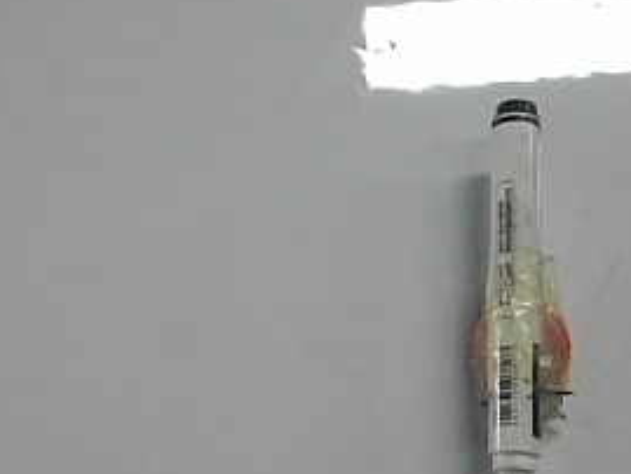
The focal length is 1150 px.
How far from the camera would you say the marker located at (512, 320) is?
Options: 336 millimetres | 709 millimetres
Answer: 336 millimetres
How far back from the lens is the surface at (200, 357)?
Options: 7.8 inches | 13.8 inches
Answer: 13.8 inches
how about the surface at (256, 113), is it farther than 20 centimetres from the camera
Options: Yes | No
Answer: Yes
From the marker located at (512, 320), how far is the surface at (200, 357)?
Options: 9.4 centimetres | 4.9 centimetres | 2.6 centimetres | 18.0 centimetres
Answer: 9.4 centimetres
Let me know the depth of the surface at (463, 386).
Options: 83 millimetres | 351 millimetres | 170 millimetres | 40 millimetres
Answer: 351 millimetres
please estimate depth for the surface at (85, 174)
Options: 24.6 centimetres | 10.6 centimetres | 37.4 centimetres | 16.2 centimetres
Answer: 37.4 centimetres
